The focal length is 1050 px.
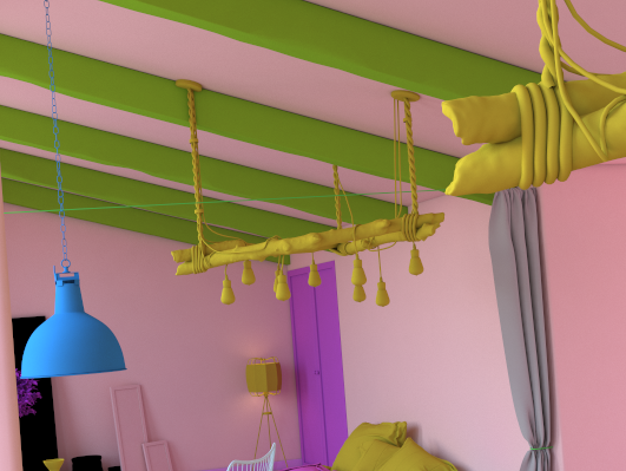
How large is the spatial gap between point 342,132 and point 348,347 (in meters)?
4.43

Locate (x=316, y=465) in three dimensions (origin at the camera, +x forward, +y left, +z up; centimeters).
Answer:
(1042, -4, -232)

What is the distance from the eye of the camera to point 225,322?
43.9 feet

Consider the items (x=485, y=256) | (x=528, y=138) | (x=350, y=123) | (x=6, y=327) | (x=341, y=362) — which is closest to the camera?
(x=6, y=327)

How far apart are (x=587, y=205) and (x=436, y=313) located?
208 centimetres

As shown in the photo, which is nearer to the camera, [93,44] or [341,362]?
[93,44]

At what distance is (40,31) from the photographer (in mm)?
6992

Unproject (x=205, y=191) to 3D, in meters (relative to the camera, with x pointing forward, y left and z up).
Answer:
(11.28, 1.16, 0.46)

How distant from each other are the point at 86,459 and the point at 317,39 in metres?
7.88

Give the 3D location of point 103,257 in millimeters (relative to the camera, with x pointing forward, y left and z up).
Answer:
(12925, 2604, -280)

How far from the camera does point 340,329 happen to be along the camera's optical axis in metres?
12.1

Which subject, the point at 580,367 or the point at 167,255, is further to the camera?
the point at 167,255

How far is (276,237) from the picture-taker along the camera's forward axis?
7.10 m

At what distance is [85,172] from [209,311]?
2.96m

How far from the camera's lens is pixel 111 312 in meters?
12.9

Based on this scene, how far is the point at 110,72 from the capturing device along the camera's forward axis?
7.40 metres

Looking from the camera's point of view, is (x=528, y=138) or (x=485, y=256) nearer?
(x=528, y=138)

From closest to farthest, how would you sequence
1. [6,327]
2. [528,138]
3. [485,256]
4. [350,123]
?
[6,327], [528,138], [350,123], [485,256]

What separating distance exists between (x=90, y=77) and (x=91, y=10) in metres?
0.97

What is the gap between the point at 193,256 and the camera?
24.4 feet

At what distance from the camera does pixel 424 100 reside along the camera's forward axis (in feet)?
23.3

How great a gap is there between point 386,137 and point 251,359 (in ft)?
19.7

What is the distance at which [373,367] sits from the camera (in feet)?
37.0
